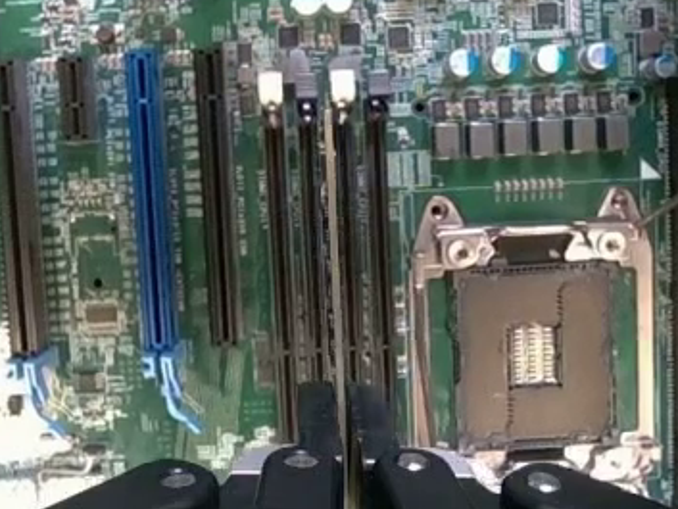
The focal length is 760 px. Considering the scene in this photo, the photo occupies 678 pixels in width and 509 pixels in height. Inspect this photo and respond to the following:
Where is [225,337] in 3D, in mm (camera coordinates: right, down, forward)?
(-35, 25, 231)

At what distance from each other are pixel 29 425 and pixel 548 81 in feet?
0.65

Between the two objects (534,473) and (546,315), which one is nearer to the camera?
(534,473)

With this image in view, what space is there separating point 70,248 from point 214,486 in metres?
0.15

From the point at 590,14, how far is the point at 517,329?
0.331 ft

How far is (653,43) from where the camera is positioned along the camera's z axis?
236 mm

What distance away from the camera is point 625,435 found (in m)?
0.25

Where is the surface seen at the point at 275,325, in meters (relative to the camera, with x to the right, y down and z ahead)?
(-0.020, 0.022, 0.239)

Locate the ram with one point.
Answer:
(335,262)

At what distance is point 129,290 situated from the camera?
0.776 feet

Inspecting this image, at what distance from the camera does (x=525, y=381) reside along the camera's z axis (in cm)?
24.8

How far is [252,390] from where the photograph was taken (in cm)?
24.4

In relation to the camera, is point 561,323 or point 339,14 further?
point 561,323

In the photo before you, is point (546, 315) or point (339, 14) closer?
point (339, 14)

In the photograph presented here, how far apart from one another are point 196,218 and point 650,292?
0.14 m

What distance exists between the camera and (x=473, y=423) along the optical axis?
24.8 cm

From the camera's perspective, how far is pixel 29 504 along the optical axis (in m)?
0.24

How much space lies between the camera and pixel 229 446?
24.6 centimetres

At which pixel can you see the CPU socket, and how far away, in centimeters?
(532, 339), 24.6 centimeters
